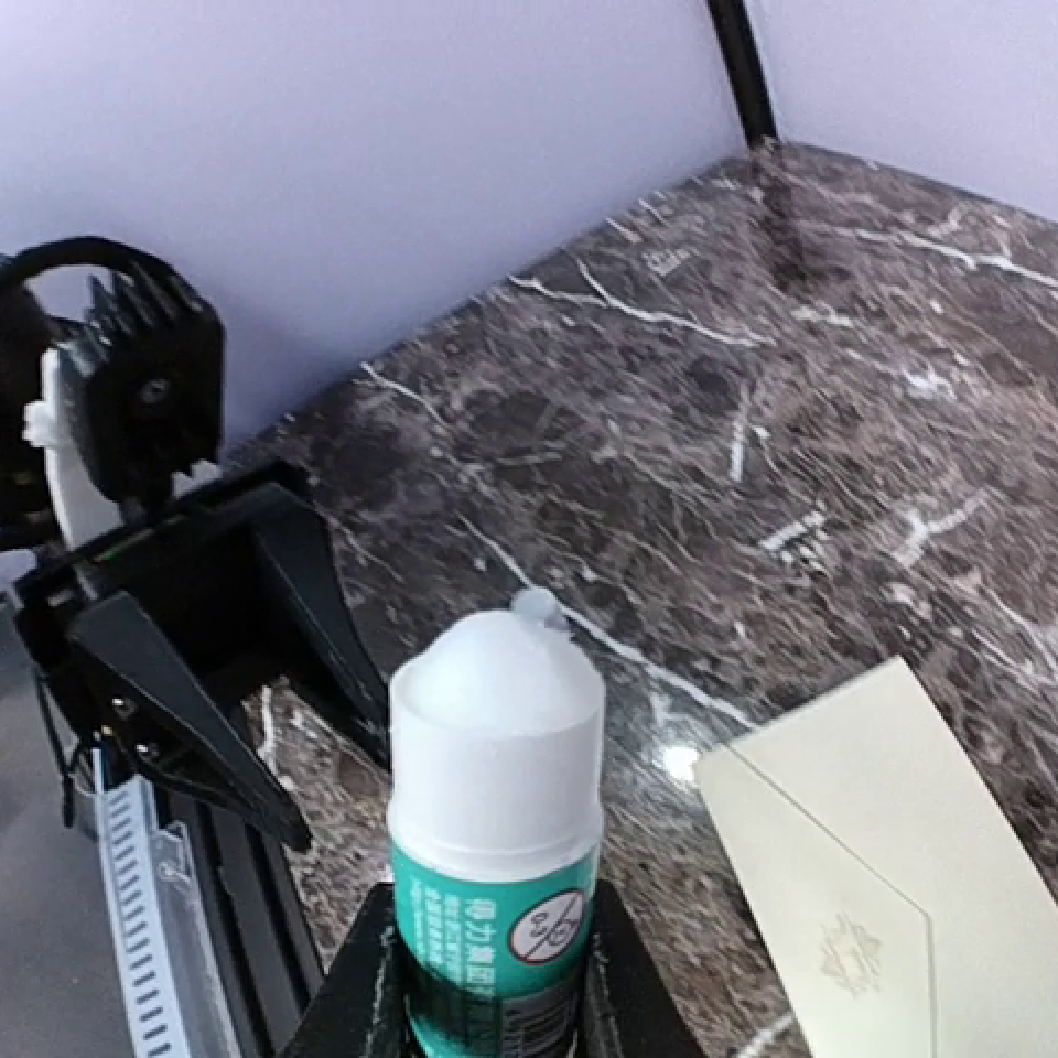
(1) If the image is read out row by row starting from the top, is the small white cap at column 497, row 710 reached before the cream envelope?
Solution: Yes
(2) Cutting the print down the middle and keeping only the left piece, would you still have most of the cream envelope?
Solution: No
(3) If you push the cream envelope toward the centre of the photo, on which side of it are you, left or right?
Solution: Right
